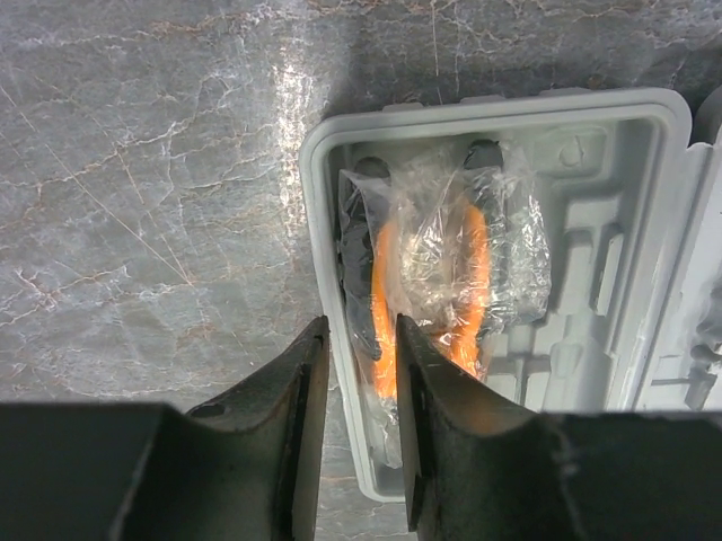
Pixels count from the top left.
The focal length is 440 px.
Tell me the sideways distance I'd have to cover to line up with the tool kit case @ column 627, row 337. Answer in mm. right: 107 millimetres
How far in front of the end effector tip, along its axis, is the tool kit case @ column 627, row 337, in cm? 1.2 centimetres
